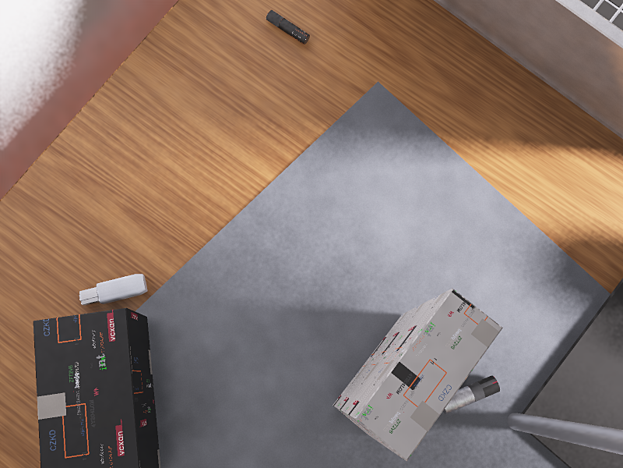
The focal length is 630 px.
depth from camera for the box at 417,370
371 millimetres
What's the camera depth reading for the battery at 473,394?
519 millimetres
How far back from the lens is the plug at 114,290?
528 millimetres
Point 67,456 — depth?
439 millimetres
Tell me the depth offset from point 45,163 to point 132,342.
-93 millimetres
